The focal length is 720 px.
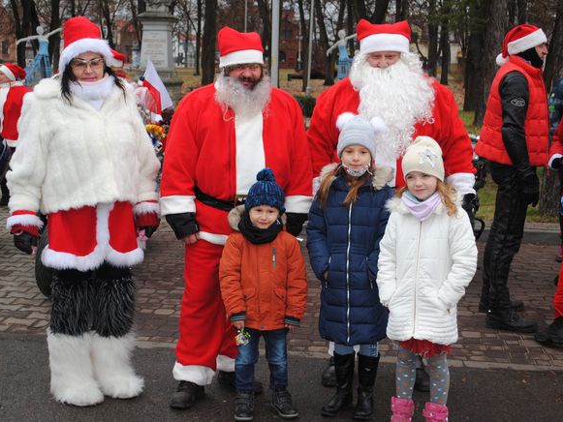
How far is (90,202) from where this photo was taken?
13.0 ft

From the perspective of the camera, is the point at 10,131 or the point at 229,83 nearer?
the point at 229,83

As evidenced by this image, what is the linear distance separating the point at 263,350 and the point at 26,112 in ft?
7.26

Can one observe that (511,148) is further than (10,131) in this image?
No

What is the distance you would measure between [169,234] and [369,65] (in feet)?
16.7

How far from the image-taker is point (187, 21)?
5434cm

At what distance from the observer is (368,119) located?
13.7ft

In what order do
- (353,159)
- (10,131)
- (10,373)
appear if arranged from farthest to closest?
(10,131), (10,373), (353,159)

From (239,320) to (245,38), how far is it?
155cm

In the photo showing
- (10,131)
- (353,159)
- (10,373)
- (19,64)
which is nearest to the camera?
(353,159)

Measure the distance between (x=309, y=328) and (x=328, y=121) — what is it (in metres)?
1.79

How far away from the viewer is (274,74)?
1548 cm

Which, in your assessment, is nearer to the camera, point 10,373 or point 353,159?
point 353,159

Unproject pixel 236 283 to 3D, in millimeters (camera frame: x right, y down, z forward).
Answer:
(-234, 378, 3797)

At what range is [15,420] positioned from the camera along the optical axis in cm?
390

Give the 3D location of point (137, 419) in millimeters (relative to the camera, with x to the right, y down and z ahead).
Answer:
(-785, 1136, 3939)

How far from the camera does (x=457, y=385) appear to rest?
4399mm

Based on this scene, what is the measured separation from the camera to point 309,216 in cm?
397

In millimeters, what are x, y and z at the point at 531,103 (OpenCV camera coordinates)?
(1783, -770, 5165)

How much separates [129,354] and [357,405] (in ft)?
4.52

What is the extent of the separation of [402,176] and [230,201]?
3.33ft

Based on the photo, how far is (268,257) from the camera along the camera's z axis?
3.82 metres

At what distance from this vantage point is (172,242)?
27.9 ft
